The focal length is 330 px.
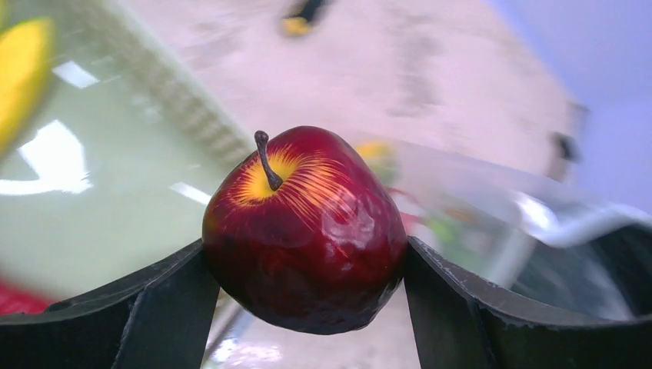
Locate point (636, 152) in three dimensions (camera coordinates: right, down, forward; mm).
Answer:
(706, -77, 757)

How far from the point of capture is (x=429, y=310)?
104 millimetres

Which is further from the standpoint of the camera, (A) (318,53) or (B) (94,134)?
(A) (318,53)

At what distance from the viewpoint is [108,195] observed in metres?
0.278

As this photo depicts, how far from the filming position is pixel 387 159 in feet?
1.490

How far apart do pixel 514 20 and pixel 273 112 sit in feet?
1.992

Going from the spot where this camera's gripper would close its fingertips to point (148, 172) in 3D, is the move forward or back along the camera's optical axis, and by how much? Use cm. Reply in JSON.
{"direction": "forward", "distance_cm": 14.8}

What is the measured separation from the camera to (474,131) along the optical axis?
580 mm

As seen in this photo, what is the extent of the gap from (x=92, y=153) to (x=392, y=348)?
0.410m

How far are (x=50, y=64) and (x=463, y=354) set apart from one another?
34.3 cm

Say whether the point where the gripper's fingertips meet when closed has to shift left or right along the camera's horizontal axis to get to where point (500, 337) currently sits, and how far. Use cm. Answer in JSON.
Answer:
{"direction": "right", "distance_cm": 3.9}

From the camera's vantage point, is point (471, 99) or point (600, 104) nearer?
point (471, 99)

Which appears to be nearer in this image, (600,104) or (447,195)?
(447,195)

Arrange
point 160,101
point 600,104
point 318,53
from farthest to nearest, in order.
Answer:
point 600,104, point 318,53, point 160,101

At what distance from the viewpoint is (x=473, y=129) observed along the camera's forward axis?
1.891ft

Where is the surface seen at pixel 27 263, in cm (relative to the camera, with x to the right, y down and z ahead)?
(-22.8, 5.8, 24.7)

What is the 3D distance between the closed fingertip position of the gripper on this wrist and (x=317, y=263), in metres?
0.051

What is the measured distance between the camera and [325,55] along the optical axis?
0.415 metres

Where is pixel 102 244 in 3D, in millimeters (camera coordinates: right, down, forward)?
(-189, 49, 273)

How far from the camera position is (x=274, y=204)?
3.99 inches

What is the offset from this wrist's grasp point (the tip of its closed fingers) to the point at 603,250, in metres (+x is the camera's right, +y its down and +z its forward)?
(0.199, 0.021, 0.081)

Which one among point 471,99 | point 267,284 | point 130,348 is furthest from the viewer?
point 471,99

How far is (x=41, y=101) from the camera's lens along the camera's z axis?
258mm

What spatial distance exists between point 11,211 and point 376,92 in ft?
1.301

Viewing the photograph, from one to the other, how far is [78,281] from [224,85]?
0.218 meters

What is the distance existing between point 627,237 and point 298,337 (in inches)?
12.14

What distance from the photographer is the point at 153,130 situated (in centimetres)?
30.0
